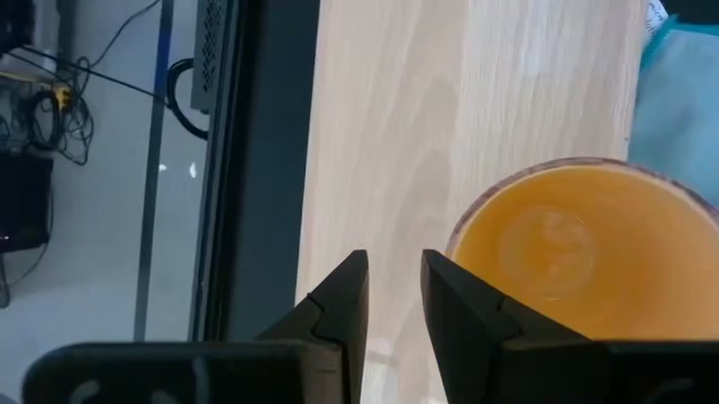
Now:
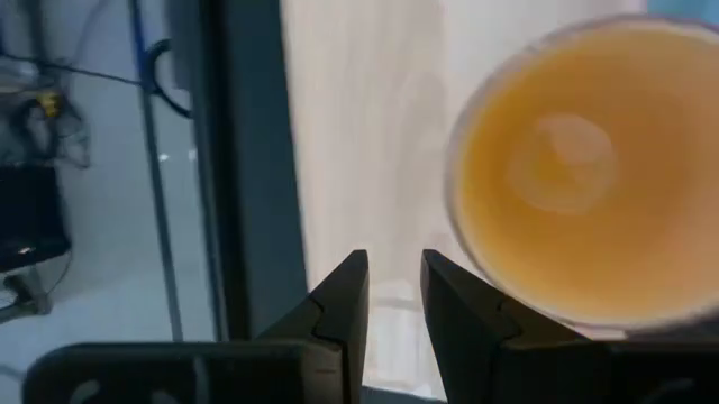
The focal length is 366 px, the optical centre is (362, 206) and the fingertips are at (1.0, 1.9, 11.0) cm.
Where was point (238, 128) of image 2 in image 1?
[250, 161]
